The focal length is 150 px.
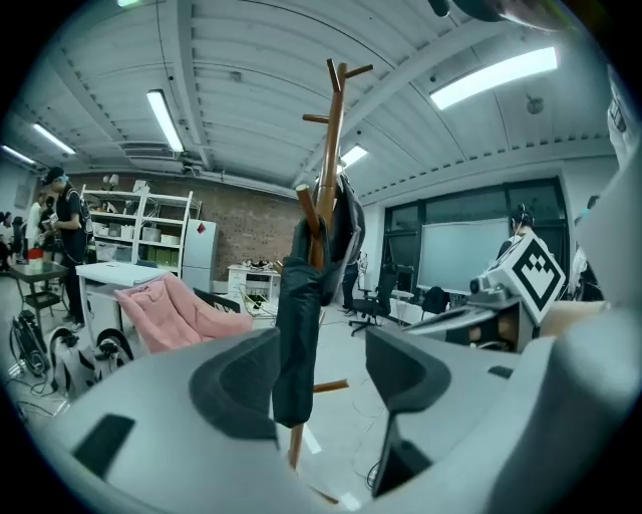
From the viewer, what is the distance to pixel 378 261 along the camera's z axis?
346.5 cm

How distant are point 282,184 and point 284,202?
461mm

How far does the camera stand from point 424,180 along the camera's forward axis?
7.774 ft

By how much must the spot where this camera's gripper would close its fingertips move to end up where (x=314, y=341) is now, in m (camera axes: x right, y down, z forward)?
(-0.019, 0.074, 0.096)

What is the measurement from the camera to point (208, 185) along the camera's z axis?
260.0 centimetres

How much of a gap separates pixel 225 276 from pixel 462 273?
4537 mm

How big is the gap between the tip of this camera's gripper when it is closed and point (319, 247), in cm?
15.1

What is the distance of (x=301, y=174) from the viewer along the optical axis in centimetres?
272.8

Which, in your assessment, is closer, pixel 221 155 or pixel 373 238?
pixel 221 155

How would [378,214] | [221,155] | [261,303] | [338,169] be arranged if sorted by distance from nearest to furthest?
[338,169], [261,303], [221,155], [378,214]

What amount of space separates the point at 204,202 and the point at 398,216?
172.07 inches

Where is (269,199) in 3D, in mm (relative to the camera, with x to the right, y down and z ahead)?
(-1225, -1311, 3283)

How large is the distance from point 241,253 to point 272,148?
215.2 cm

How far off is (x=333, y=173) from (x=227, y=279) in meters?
3.33

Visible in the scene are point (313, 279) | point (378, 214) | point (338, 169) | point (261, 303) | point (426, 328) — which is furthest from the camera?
point (378, 214)

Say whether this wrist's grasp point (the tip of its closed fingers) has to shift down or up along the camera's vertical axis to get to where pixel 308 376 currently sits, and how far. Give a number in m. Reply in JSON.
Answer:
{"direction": "down", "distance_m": 0.128}

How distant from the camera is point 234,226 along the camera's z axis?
9.598 feet

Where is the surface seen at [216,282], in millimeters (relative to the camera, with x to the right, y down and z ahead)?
(-2146, 545, 2677)

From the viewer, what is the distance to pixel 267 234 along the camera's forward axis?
10.778 feet

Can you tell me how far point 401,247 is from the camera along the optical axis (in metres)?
3.24

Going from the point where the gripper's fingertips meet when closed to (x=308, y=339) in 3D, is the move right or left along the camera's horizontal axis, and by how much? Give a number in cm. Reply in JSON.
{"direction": "left", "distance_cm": 2.8}

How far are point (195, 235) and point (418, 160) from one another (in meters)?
4.01

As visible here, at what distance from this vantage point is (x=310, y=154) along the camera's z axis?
2330 millimetres

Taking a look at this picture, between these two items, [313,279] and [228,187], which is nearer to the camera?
[313,279]

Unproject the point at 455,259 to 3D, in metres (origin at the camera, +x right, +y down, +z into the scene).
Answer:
(2.387, 0.068, 2.187)

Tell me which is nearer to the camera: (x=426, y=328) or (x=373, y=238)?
(x=426, y=328)

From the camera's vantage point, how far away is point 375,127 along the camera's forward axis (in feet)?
5.23
